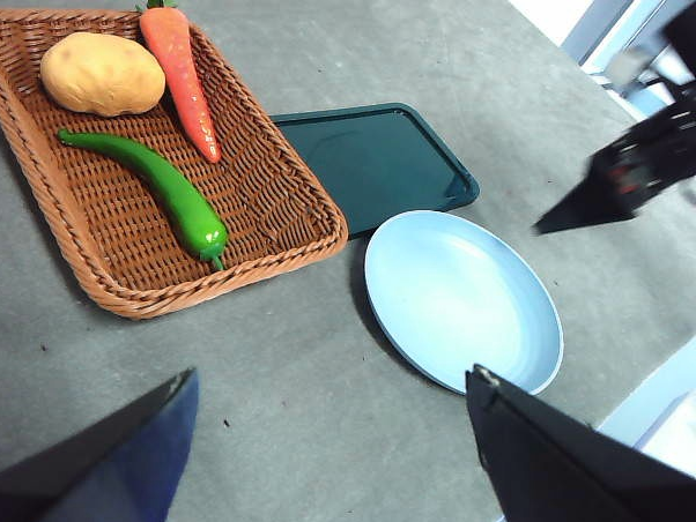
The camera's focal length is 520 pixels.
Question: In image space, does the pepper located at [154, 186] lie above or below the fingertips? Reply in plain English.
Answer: The pepper located at [154, 186] appears above the fingertips in the shot.

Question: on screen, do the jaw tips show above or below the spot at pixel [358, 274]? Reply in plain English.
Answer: The jaw tips appear below the spot at pixel [358, 274] in the shot.

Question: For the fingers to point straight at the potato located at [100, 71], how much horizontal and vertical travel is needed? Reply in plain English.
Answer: For the TCP to aim directly at the potato located at [100, 71], the required in-plane correction is 17.9 centimeters left and 7.9 centimeters up.

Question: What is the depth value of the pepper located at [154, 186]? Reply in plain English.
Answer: The pepper located at [154, 186] sits 39.8 centimeters from the camera.

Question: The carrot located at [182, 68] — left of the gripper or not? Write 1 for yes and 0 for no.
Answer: 1

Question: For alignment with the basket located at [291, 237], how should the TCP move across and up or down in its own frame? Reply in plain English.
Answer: The alignment correction needed for the basket located at [291, 237] in the end effector's frame is 3.5 centimeters left and 4.7 centimeters down.

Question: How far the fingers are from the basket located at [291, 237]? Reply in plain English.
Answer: From the fingertips, the distance to the basket located at [291, 237] comes to 30.2 centimeters.

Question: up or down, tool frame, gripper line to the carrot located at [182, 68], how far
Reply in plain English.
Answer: On the wrist cam picture, the carrot located at [182, 68] is away from where the fingers aim, vertically, by 8.2 centimeters up.

